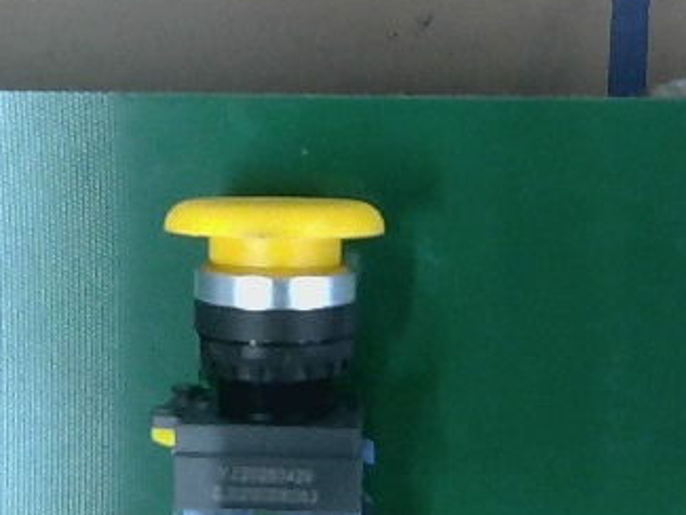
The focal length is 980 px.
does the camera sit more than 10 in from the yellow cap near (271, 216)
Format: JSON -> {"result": false}
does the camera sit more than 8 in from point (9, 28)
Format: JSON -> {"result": true}
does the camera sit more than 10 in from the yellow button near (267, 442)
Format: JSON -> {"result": false}
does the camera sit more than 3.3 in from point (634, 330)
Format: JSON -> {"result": true}
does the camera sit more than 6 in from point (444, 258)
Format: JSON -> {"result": true}
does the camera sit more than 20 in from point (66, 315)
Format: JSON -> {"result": false}
